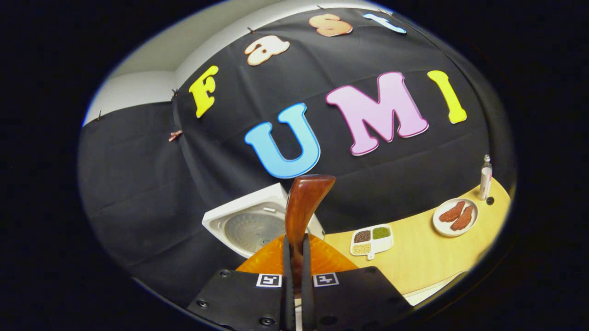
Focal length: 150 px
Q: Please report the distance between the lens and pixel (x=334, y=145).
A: Pixel (x=334, y=145) sits about 0.579 m away.
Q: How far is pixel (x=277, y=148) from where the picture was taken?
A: Roughly 0.672 m from the viewpoint.
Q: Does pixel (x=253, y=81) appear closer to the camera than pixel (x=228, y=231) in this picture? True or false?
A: false
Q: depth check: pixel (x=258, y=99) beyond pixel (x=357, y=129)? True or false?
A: true
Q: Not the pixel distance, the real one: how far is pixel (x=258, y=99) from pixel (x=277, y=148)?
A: 0.291 m
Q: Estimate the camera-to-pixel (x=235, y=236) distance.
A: Its depth is about 0.315 m.
